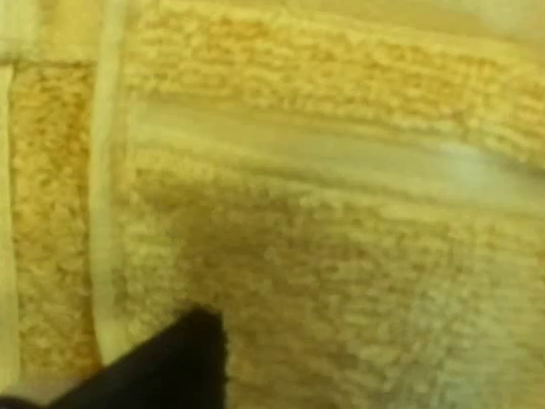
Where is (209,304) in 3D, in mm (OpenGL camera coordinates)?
(-12, -19, -141)

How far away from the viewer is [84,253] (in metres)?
0.140

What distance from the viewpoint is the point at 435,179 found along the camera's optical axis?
0.132 meters

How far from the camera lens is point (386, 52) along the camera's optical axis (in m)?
0.129

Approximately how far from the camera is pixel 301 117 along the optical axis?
0.431ft

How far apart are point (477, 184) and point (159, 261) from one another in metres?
0.060

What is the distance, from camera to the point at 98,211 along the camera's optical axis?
136 millimetres

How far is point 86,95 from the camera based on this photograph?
13.5cm

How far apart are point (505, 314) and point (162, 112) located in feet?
0.239

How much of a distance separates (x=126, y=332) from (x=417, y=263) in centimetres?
5.7

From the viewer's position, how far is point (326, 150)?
13.2 cm

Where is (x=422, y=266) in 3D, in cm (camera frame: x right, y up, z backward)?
(2.7, -1.1, -13.3)

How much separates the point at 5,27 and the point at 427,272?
89 mm

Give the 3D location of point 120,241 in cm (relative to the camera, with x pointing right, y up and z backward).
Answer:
(-2.9, -0.7, -13.7)

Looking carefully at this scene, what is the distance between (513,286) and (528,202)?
0.050ft

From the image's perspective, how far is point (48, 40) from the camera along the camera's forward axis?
134 mm

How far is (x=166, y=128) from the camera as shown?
0.133m
